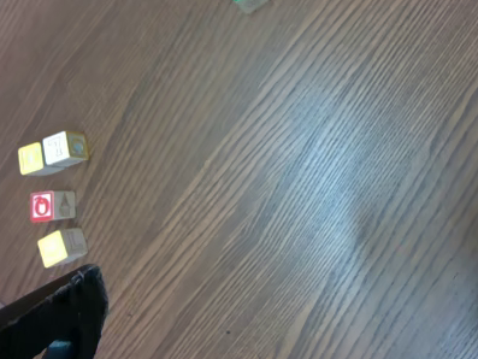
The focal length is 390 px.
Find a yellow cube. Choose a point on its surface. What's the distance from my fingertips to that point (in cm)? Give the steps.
Where the fingertips would meet: at (290, 287), depth ~ 9.5 cm
Yellow cube: at (34, 168), depth ~ 41.7 cm
Forward = object depth - fingertip depth = 41.7 - 9.5 = 32.2 cm
Right of the fingertips ~ -27.7 cm
Down from the fingertips ~ -0.9 cm
Total distance = sqrt(forward**2 + right**2 + down**2) = sqrt(32.2**2 + (-27.7)**2 + (-0.9)**2) = 42.5 cm
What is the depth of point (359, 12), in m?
0.377
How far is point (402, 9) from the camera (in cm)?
36.7
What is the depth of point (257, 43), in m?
0.400
